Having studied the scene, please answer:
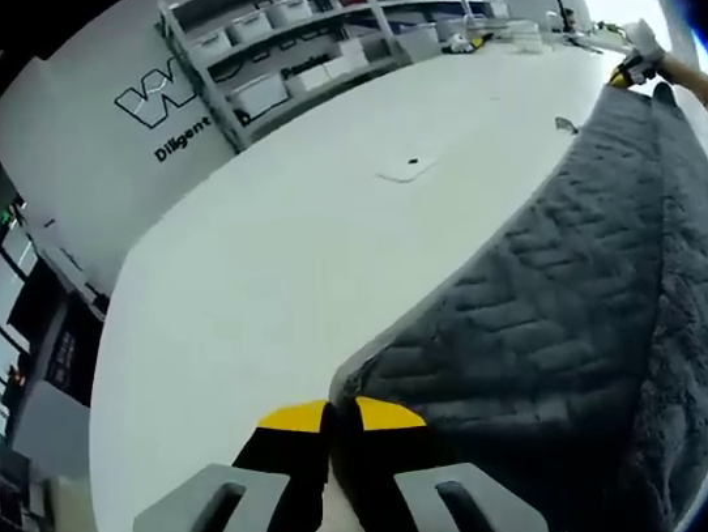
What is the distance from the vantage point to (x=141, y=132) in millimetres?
1518

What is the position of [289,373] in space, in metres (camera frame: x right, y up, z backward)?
(-0.037, -0.061, -0.147)

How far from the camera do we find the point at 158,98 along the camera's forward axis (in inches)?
58.75

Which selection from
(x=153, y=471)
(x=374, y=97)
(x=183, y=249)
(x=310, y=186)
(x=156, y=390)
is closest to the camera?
(x=153, y=471)

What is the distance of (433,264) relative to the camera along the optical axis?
16.3 centimetres

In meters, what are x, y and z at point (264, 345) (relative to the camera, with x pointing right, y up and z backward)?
(-0.058, -0.052, -0.169)

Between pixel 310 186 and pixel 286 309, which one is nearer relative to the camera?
pixel 286 309

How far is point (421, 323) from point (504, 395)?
0.053 m

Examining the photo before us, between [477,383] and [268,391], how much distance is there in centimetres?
11.2

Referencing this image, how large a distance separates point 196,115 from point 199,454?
2417mm

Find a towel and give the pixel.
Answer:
[581,293]

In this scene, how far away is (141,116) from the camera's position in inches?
57.64

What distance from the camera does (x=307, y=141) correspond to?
0.467 m

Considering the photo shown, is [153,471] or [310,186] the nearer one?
[153,471]

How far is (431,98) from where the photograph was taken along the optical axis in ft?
1.349

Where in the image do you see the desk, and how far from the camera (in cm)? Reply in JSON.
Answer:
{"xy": [281, 254], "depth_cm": 23.5}

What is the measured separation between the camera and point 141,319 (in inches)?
10.74

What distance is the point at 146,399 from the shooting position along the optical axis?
0.173 metres

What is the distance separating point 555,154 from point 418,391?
239 mm
